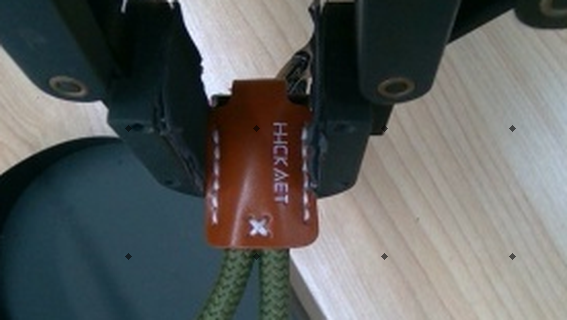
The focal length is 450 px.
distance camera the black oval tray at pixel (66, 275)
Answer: Approximately 24.2 cm.
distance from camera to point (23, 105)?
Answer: Approximately 24.5 cm.
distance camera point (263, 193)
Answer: Approximately 9.4 cm.
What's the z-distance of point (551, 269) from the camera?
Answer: Approximately 21.9 cm.
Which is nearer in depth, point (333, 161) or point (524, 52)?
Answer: Point (333, 161).
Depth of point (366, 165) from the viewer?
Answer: Approximately 22.8 cm.
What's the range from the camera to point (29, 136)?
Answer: Approximately 24.5 cm.
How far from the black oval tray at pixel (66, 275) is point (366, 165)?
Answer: Approximately 17.2 cm.
